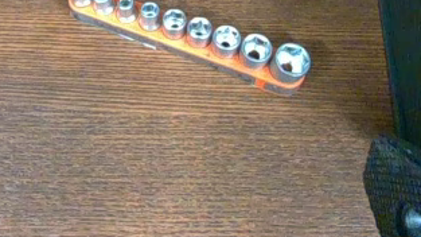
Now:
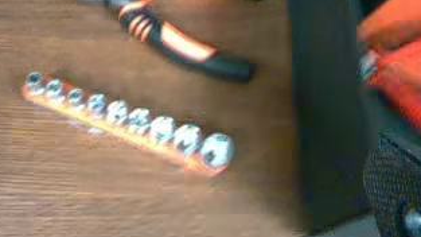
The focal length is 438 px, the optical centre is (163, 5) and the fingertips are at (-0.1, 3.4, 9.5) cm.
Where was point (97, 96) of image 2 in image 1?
[150, 4]
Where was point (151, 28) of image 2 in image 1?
out of view
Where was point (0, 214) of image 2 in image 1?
[48, 132]
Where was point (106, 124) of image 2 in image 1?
[162, 36]
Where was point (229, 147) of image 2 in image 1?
[304, 60]
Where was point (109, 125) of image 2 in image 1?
[165, 37]
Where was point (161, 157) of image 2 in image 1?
[225, 71]
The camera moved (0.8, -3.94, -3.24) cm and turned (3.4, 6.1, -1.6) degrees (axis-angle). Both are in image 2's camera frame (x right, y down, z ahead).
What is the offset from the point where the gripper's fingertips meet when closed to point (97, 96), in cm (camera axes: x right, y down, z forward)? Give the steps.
In image 1: (150, 4)
Lens distortion: small
Without the rotation = (150, 4) rotated by (-3.4, -6.1, 1.6) degrees = (103, 29)
Parallax in y = 29 - 96 = -67 px
Pixels from centre = 29 - 5 = 24 px
Depth = (focal length · move down - pixels from centre · move ahead) / parallax = (438 · (-3.94) - 24 · (-3.24)) / (-67) = (-1725.72 - (-77.76)) / (-67) = -1647.96 / (-67) = 24.6 cm
Right of the camera = (x - centre x) · depth / focal length = (97 - 163) · 24.6 / 438 = -3.7 cm
Down from the camera = (y - centre y) · depth / focal length = (96 - 5) · 24.6 / 438 = 5.1 cm
Offset = (right, down, depth) - fingertips = (-3.7, 5.1, 24.6) - (-0.1, 3.4, 9.5) = (-3.6, 1.7, 15.1) cm
Between the fingers? no
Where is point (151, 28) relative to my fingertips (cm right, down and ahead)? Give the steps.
In image 1: out of view, so can't triangulate
Depth ≈ 27.6 cm
Right of the camera = (x - centre x) · depth / focal length = (151 - 163) · 27.6 / 438 = -0.8 cm
Down from the camera = (y - centre y) · depth / focal length = (28 - 5) · 27.6 / 438 = 1.4 cm
Offset = (right, down, depth) - fingertips = (-0.8, 1.4, 27.6) - (-0.1, 3.4, 9.5) = (-0.7, -2.0, 18.1) cm
Between the fingers? no
